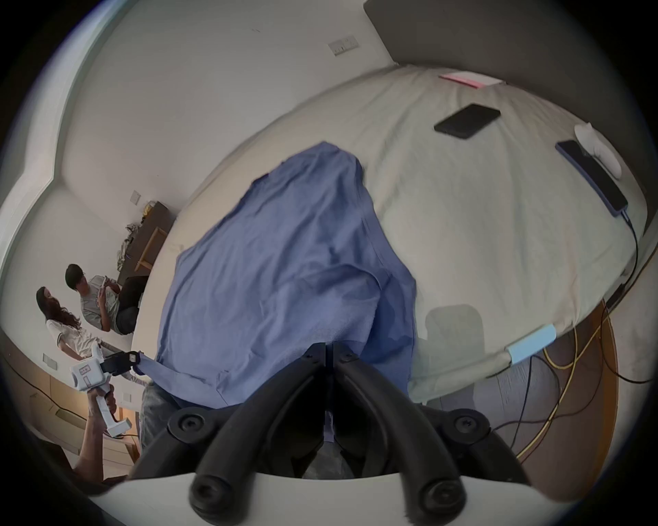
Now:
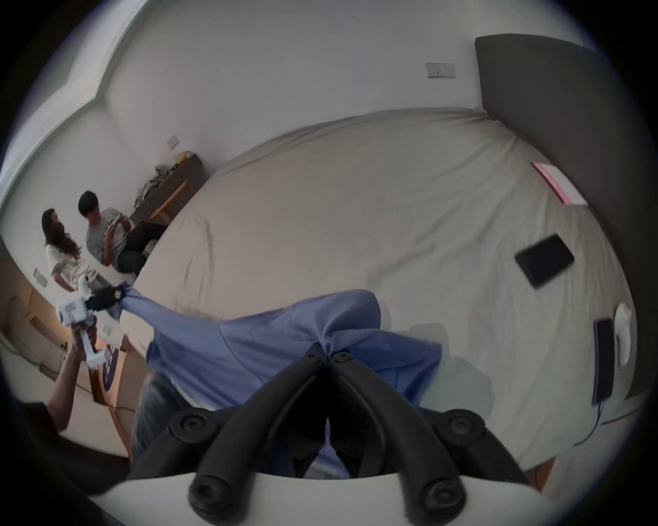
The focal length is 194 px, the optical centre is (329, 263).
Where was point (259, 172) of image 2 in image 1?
[214, 188]
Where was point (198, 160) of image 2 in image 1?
[163, 206]
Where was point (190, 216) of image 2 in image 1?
[167, 251]
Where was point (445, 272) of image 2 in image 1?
[366, 162]
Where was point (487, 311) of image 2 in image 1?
[419, 168]
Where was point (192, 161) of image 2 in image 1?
[157, 208]
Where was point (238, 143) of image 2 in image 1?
[192, 177]
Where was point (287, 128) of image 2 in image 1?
[229, 147]
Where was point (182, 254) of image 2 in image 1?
[164, 279]
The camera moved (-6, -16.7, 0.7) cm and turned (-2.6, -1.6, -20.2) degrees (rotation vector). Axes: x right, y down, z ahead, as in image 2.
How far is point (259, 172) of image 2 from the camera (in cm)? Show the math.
Match in image 1: (214, 188)
Lens distortion: too large to triangulate
Estimated depth ≈ 84.5 cm
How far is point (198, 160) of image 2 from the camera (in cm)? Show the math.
Match in image 1: (163, 206)
Lens distortion: too large to triangulate
Estimated depth ≈ 138.6 cm
